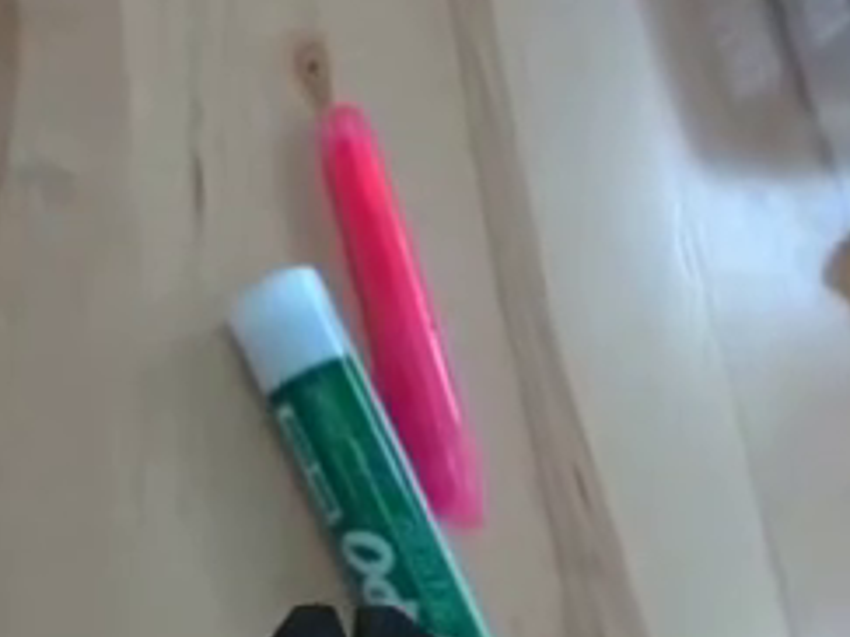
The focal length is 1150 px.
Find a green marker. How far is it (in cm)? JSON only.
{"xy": [302, 355], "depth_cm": 19.5}
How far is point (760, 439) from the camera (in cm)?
24.8
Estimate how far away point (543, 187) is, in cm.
25.0
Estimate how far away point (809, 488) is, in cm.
24.9
